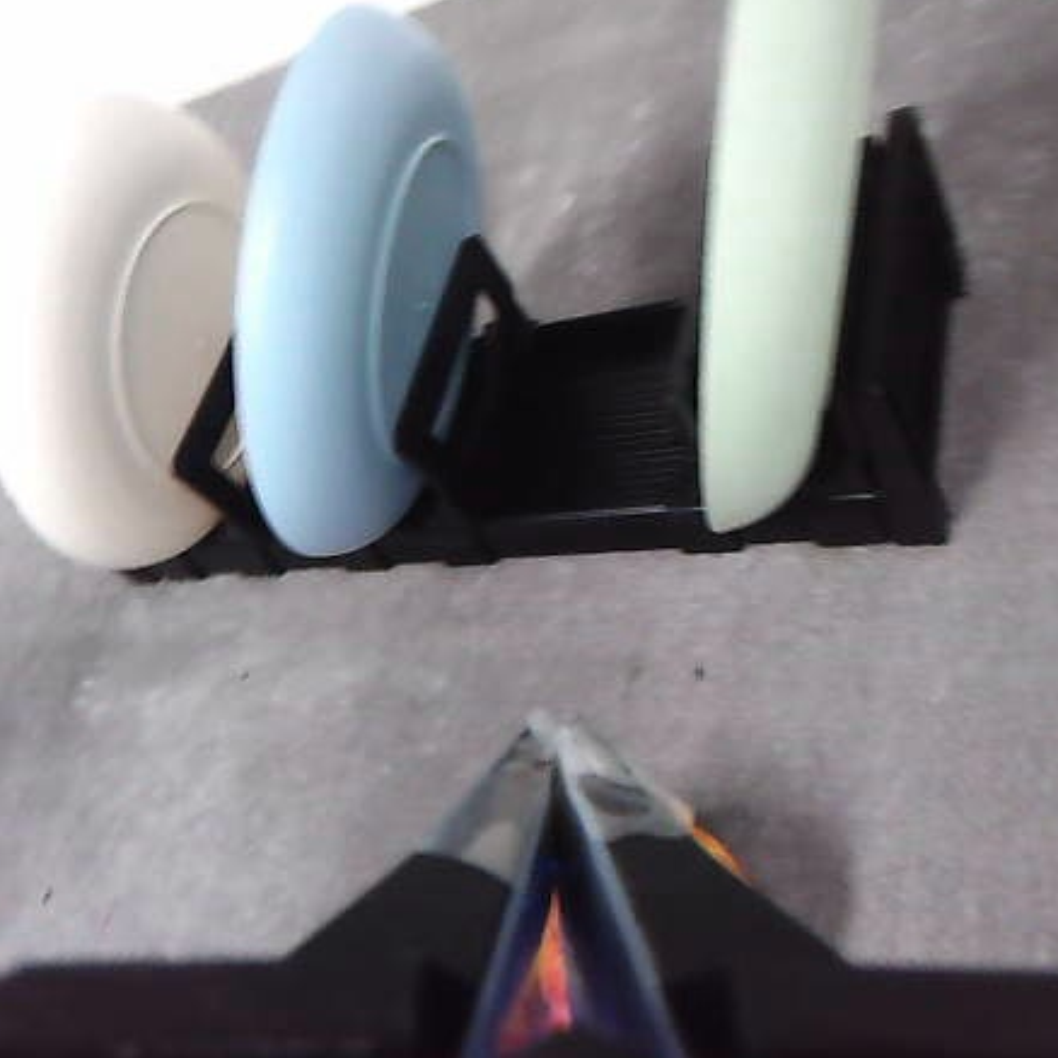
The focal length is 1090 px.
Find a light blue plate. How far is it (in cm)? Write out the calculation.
Location: (363, 194)
Edges: (296, 550), (403, 17)
Apparent size = √((403 − 296)² + (550 − 17)²) = 544 px
Physical size ≈ 18.1 cm
Distance = focal length × physical size / apparent size = 1090 × 18.1 / 544 = 36.3 cm
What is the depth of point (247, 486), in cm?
49.9
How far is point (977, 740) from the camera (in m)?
0.315
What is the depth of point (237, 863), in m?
0.424
